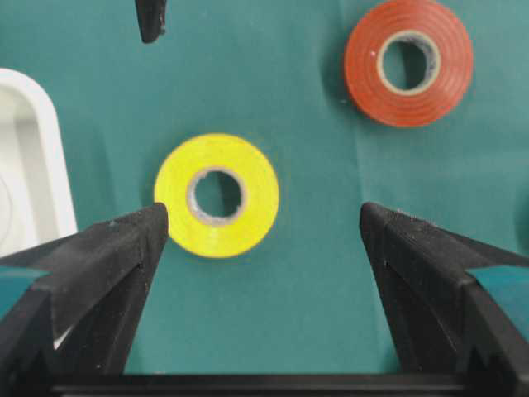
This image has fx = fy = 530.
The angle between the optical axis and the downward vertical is 7°.
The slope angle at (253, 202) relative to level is 1°.
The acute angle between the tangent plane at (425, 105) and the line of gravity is 89°.
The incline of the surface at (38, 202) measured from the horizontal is 1°.
